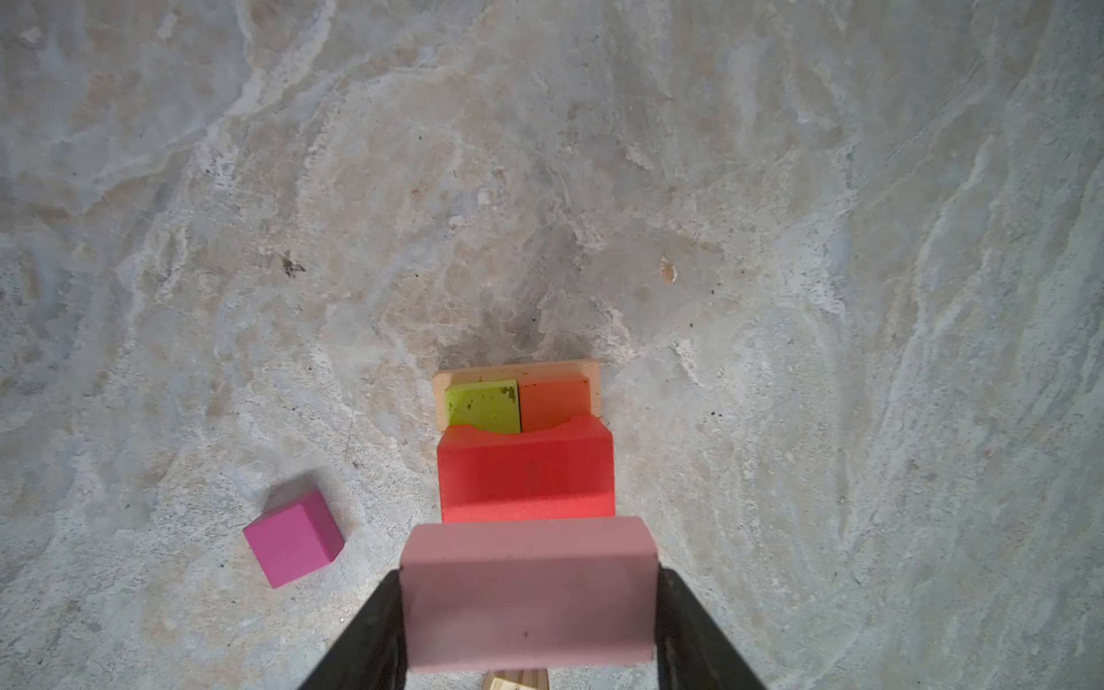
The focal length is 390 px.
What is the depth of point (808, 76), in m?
0.18
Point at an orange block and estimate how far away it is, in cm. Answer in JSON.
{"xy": [555, 403], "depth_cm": 16.0}
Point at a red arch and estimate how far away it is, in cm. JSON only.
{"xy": [525, 472], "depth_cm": 12.7}
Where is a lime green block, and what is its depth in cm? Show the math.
Pixel: (484, 406)
Edges: (446, 411), (519, 406)
Size in pixels = √((519 − 446)² + (411 − 406)²) = 73 px
True size ≈ 3.0 cm
Distance = focal length × true size / size in pixels = 390 × 3.0 / 73 = 16.0 cm
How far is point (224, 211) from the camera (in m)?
0.17
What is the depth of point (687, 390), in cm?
19.5
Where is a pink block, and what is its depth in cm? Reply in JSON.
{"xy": [529, 621], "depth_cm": 9.0}
